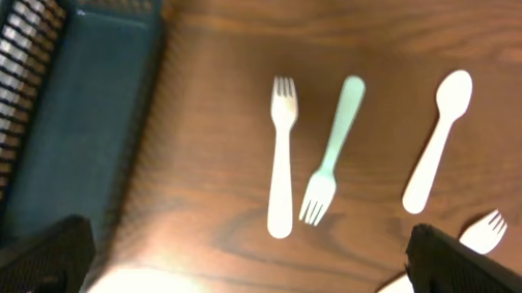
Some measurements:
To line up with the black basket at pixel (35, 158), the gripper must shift left.
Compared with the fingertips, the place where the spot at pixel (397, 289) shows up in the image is lower.
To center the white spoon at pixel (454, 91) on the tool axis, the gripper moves 9 inches right and 2 inches down.
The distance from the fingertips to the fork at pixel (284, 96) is 11 inches.
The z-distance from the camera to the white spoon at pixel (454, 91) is 14 inches.
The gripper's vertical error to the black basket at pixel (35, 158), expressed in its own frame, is 4 inches down.
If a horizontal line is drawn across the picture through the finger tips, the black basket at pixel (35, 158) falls above it.
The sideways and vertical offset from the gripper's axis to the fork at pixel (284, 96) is 1 inch right and 2 inches down.
